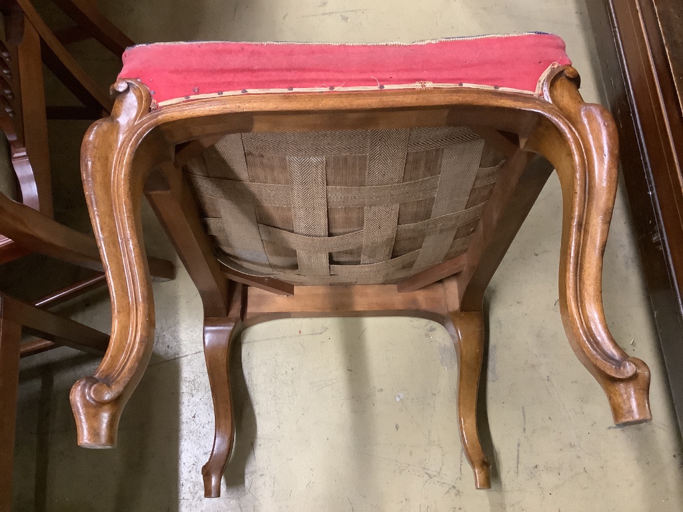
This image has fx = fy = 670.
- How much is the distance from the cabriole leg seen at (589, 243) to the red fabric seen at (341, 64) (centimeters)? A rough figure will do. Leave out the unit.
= 29
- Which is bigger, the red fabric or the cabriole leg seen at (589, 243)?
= red fabric
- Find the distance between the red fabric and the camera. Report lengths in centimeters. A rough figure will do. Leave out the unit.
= 65
